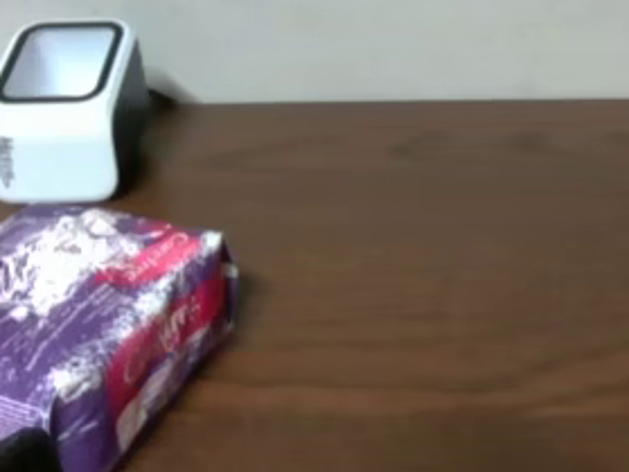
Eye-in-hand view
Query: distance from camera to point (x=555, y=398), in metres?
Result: Roughly 0.314 metres.
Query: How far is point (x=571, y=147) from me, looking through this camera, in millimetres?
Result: Roughly 511 millimetres.
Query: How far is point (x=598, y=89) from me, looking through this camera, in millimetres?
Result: Roughly 571 millimetres.
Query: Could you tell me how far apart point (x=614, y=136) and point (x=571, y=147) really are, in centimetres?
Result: Roughly 3.9 centimetres.
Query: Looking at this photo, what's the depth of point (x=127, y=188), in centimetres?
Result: Roughly 50.8 centimetres.
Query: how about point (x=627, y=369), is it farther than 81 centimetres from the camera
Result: No.
